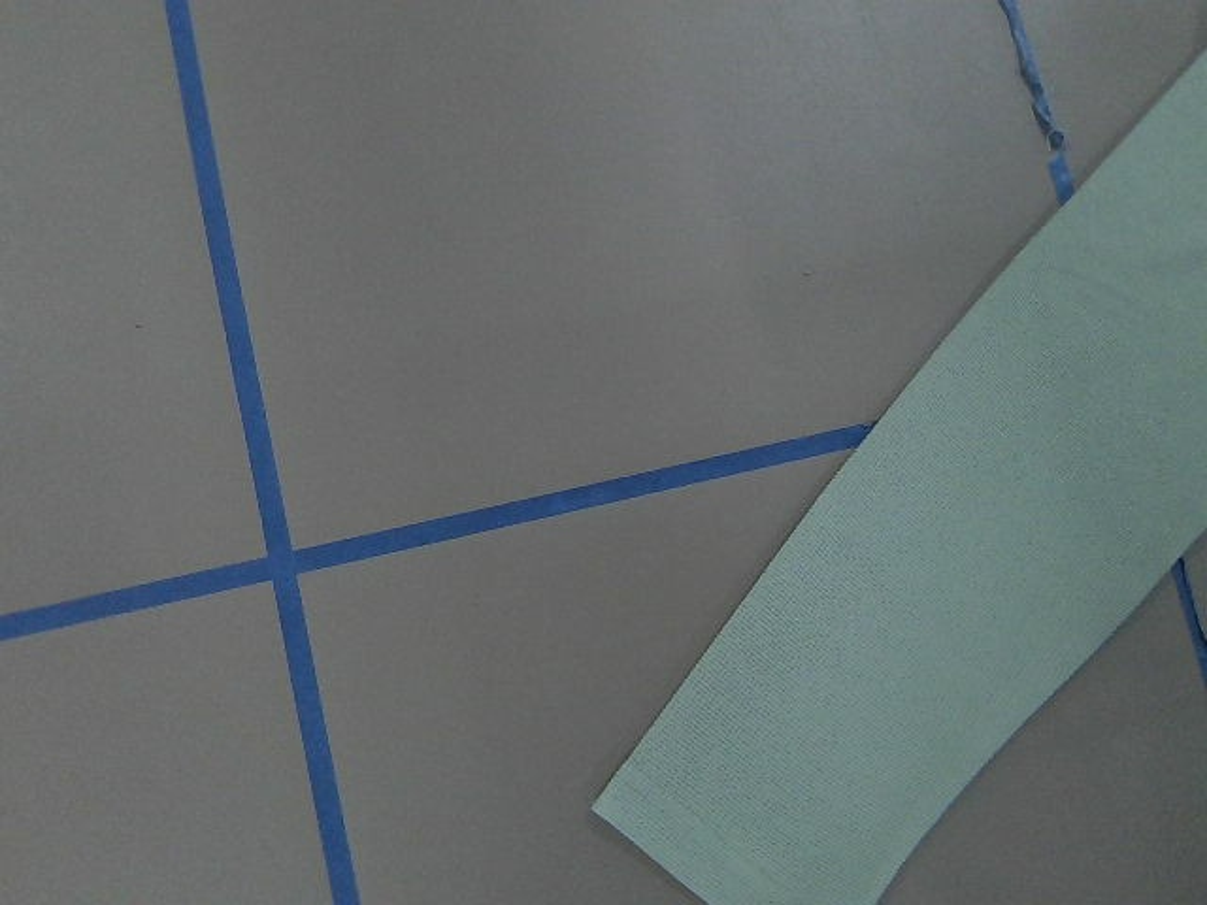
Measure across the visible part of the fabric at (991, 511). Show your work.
Real span ~ 14.6 cm
Edge pixels: (883, 421), (1121, 619)
Apparent span = sqrt((1121 - 883)**2 + (619 - 421)**2) = 310 px
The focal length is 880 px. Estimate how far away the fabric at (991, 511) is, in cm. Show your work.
Depth = focal length * real span / apparent span = 880 * 14.6 / 310 = 41.4 cm
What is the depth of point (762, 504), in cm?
39.9
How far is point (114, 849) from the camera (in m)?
0.35
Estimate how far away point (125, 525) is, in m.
0.37
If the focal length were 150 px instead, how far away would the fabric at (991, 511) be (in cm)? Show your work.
Depth = focal length * real span / apparent span = 150 * 14.6 / 310 = 7.1 cm
